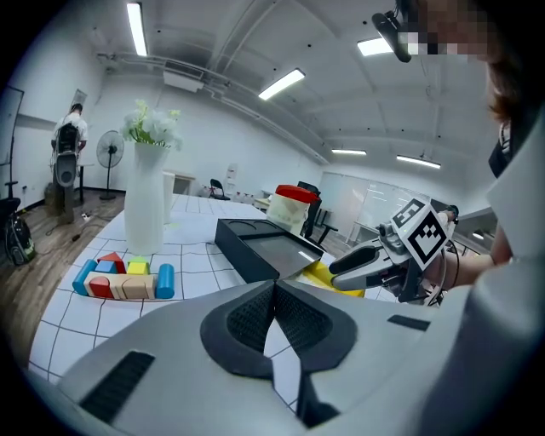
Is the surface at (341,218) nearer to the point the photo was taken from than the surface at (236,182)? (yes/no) no
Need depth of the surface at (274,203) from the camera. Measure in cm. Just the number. 55
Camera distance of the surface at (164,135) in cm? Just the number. 16
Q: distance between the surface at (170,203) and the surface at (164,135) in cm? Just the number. 28
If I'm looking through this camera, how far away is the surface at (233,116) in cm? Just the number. 297
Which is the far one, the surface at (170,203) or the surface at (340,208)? surface at (340,208)
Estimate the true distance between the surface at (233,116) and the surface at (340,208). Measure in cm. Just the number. 481
